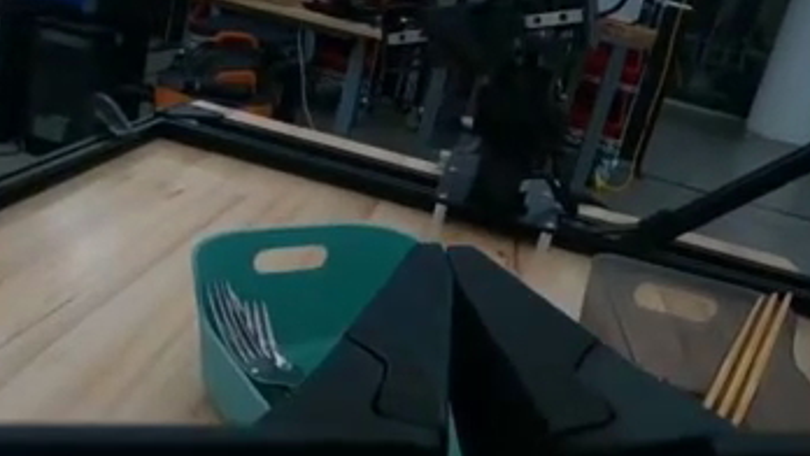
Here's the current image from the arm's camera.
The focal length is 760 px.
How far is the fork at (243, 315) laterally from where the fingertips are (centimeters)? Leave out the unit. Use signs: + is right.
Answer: -9.0
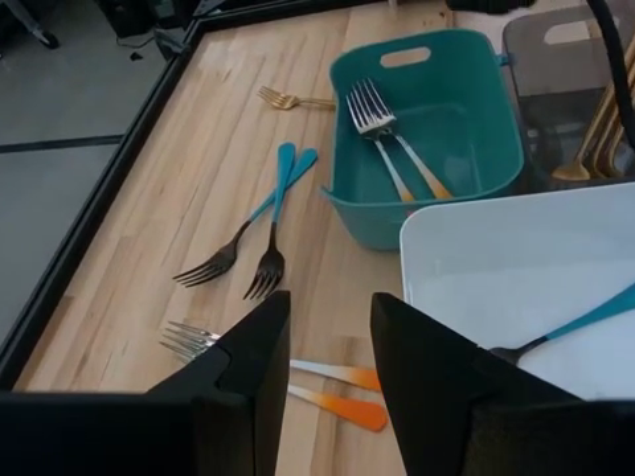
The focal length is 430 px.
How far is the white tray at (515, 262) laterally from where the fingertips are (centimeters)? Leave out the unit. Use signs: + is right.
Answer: 15.2
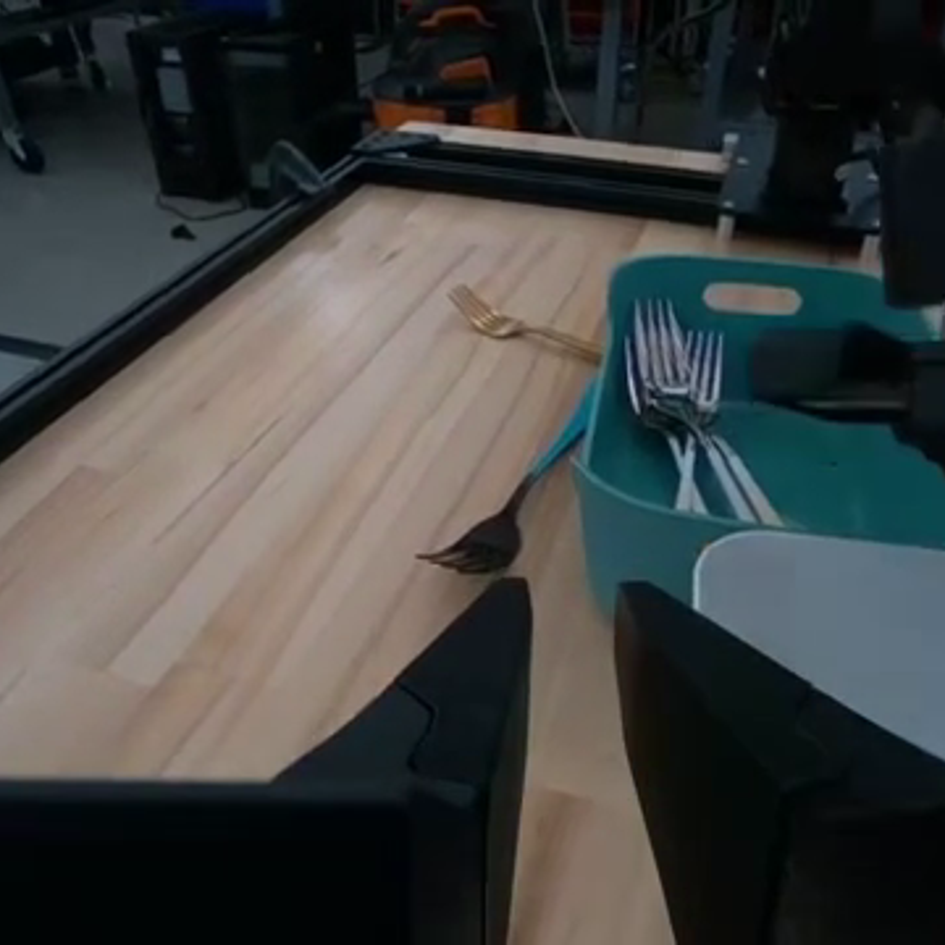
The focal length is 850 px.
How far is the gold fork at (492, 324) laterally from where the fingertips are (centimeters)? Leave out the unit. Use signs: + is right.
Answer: -2.1
